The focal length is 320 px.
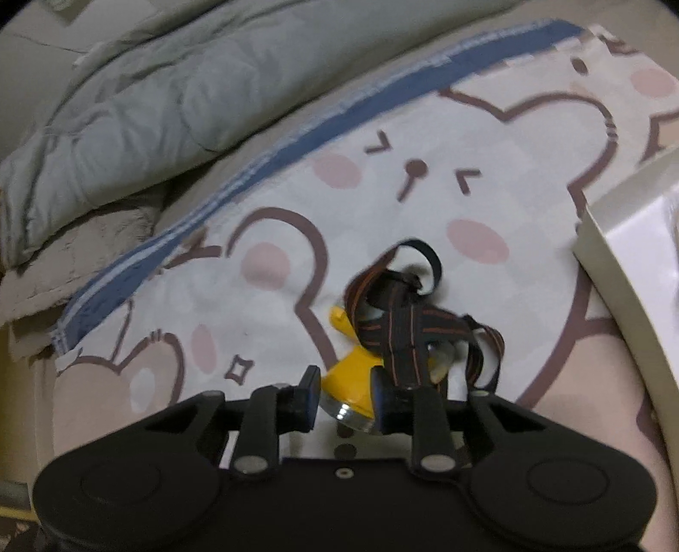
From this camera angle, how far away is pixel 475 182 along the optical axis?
8.84 inches

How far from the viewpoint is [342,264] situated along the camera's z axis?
244 mm

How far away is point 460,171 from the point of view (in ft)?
0.76

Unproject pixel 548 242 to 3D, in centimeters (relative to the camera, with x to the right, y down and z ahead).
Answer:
(14.3, -2.5, 18.6)

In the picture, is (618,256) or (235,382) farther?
(235,382)

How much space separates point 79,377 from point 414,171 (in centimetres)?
51.7

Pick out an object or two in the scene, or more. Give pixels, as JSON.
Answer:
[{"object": "yellow headlamp", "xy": [355, 374]}]

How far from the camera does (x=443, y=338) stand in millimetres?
131

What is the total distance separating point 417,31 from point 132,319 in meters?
0.54

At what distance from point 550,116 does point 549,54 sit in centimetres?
11.2

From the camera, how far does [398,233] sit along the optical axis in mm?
235

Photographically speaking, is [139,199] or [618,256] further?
[139,199]

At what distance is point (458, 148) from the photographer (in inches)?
9.24

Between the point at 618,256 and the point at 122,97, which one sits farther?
the point at 122,97

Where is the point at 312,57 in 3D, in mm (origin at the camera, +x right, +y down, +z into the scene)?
(-36, -289, 352)

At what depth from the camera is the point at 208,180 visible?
1.424 ft

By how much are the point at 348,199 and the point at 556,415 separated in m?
0.22

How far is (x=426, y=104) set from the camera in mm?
252
